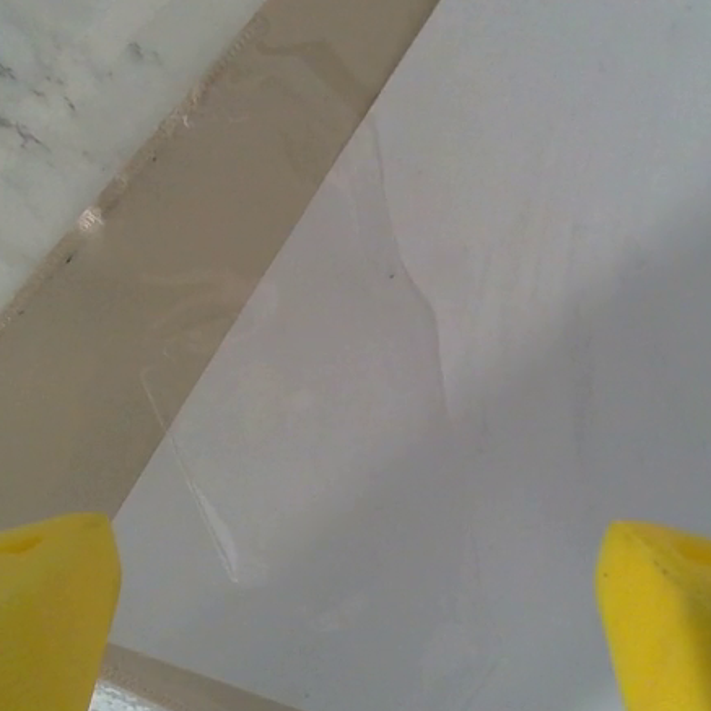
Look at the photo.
Question: If this photo were mirrored by mistake, on which side of the file seen at (x=518, y=290) would the folder seen at (x=209, y=257) appear, left or right?
Answer: right

Question: Cropping away the half of the image without the folder seen at (x=209, y=257), which half would be kept, right or left?
Answer: left

Question: Relative to the gripper in the camera image, which side does the file seen at (x=518, y=290) leave unoccupied, right or left?
Answer: left

